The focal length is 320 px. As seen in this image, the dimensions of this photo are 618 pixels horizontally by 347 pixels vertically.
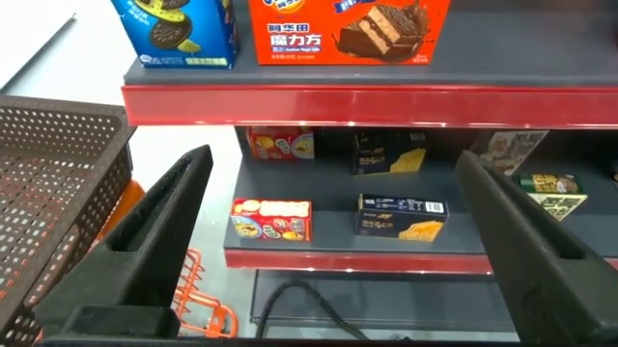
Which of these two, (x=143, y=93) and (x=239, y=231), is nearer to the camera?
(x=143, y=93)

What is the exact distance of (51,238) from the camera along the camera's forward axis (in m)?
0.282

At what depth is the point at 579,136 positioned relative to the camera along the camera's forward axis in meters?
0.839

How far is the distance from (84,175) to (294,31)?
33.8 cm

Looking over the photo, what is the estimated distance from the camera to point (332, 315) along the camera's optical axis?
1002 mm

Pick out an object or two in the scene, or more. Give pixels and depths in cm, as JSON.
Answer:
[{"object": "cart", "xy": [58, 183], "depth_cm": 41.7}]

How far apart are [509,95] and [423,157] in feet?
1.452

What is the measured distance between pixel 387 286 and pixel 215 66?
931 millimetres

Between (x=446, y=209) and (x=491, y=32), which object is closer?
(x=491, y=32)

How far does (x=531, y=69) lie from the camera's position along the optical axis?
321mm

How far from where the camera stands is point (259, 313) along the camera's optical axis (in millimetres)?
1029

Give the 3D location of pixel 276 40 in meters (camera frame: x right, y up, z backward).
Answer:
(-0.033, 0.129, -0.298)

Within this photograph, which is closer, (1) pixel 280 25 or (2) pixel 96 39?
(1) pixel 280 25

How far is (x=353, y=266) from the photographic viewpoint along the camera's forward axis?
687mm

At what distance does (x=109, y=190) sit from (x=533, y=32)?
511mm

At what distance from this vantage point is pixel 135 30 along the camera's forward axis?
11.55 inches

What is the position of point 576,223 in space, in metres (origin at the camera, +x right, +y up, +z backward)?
(0.569, -0.093, -0.704)

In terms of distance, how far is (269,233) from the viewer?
0.657 meters
